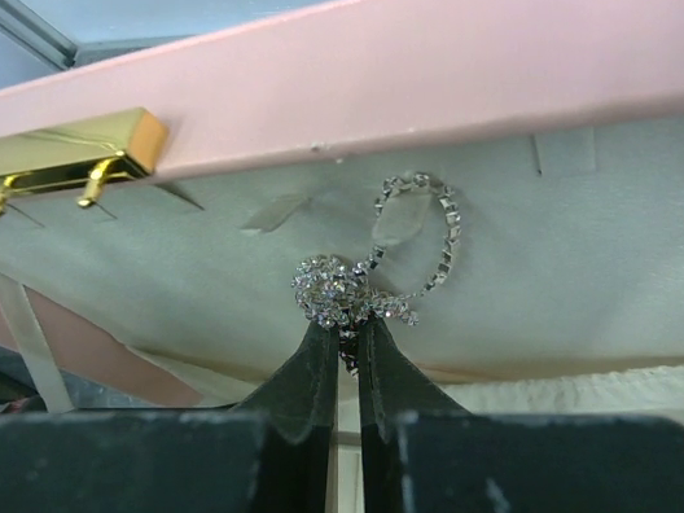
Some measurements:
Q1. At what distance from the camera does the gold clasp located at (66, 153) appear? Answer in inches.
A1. 3.4 inches

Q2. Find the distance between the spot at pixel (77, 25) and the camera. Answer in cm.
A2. 54.6 centimetres

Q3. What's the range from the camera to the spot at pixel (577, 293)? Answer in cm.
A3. 11.1 centimetres

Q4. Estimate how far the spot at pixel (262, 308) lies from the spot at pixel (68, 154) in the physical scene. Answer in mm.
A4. 74 millimetres

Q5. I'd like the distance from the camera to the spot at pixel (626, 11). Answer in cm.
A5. 6.6 centimetres

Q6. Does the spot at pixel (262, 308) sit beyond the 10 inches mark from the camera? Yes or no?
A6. no

